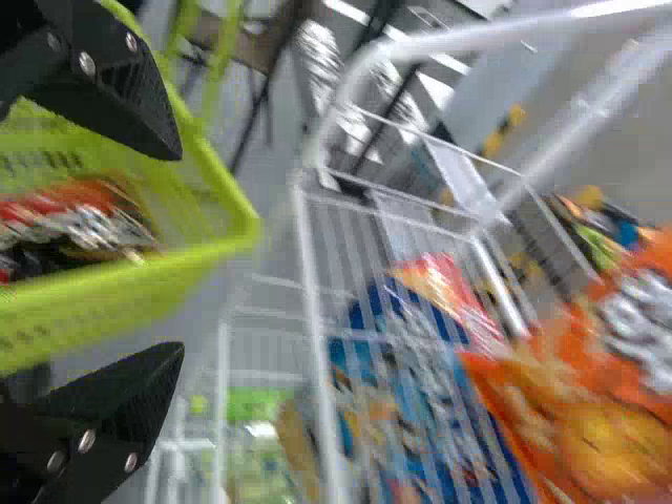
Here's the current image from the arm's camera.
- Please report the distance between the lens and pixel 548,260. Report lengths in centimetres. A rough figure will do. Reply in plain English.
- The camera is 109 cm from pixel 548,260.
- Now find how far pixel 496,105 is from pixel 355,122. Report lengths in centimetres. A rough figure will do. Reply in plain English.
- They're about 110 cm apart.
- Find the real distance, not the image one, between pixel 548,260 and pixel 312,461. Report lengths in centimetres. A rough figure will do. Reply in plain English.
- I'd say 88 cm.
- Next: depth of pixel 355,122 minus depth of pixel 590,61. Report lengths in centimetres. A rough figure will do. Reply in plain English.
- It's 127 cm deeper.
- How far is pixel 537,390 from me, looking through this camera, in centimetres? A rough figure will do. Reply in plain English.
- Its depth is about 31 cm.
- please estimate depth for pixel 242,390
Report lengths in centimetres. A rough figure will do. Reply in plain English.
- I'd estimate 79 cm.
